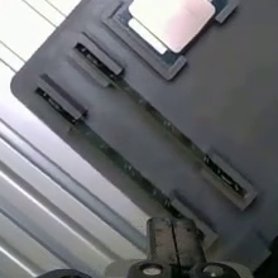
I want to know how far the spot at [77, 76] is from the camera. Measure in inches.
Answer:
12.4 inches
how far away is the spot at [171, 58] from the camera in this shot
Measure in inches.
Answer:
12.0 inches
I need to know if the ram at pixel [150, 135] is closer than 23 inches to the camera. (Y/N)
Answer:
Y
how far away is the spot at [152, 20] from the ram at pixel [150, 135]
Measure in inches.
Answer:
2.9 inches
Checking: how far is the spot at [152, 20] from my camera right now (inches)?
Answer:
11.7 inches
How far into the scene is the spot at [37, 53], counting from the camera (inches)?
Answer:
12.4 inches
